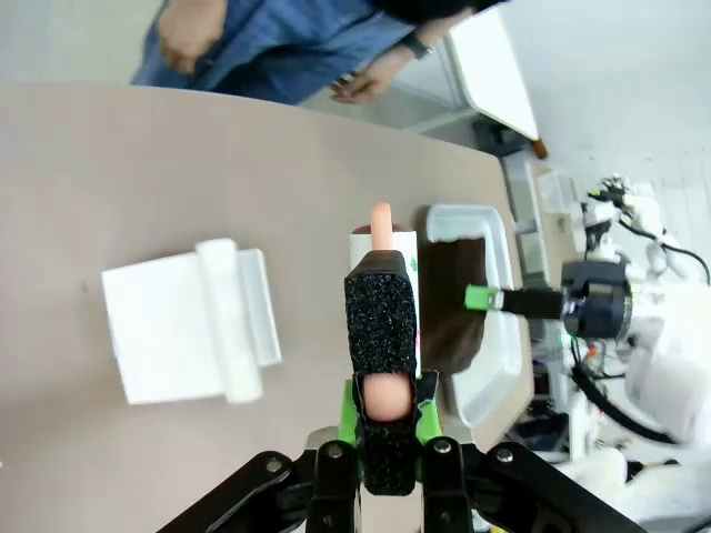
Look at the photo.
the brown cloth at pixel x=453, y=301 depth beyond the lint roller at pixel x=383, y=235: 27.2 centimetres
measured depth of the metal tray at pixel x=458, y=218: 69.3 centimetres
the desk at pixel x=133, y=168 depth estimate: 29.1 centimetres
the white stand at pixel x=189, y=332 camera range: 26.4 centimetres
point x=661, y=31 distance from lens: 205.9 centimetres
